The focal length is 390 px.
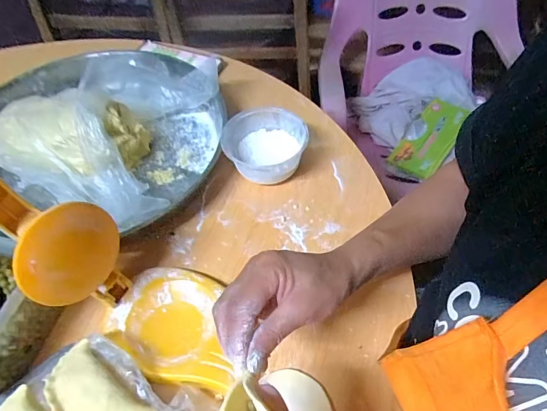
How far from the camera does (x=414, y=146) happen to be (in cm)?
107.5

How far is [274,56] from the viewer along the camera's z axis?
1.057 metres

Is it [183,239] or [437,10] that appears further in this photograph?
[437,10]

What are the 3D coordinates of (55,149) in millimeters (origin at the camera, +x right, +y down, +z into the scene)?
(-279, -71, 527)

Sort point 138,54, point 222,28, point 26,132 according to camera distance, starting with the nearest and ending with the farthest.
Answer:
point 26,132
point 138,54
point 222,28

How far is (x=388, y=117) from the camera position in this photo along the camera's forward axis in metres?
1.136

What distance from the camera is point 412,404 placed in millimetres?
289

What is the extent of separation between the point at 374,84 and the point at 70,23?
0.854m

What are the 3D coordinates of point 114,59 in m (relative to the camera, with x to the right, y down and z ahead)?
(-0.248, -0.226, 0.645)

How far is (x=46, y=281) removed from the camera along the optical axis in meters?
0.355

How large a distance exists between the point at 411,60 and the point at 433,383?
1.161 meters

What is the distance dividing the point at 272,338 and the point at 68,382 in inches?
8.25

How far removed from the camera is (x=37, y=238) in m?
0.340

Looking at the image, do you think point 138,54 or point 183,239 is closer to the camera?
point 183,239

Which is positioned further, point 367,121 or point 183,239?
point 367,121

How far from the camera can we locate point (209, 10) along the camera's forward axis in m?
1.006

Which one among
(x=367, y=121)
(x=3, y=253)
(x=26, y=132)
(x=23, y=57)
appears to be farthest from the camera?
(x=367, y=121)

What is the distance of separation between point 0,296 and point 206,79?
39.2 centimetres

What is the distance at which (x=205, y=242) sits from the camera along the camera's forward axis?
19.49 inches

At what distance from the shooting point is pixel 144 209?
50.6 cm

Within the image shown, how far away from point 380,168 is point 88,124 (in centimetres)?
76.9

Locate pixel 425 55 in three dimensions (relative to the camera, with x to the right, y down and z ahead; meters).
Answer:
(0.475, -0.466, 1.202)

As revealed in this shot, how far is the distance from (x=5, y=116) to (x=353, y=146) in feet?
1.571
